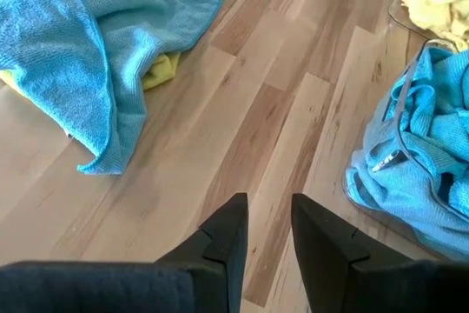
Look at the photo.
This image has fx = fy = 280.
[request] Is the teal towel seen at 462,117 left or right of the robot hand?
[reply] Right
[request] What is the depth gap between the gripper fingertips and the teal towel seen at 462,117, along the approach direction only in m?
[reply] 0.129 m
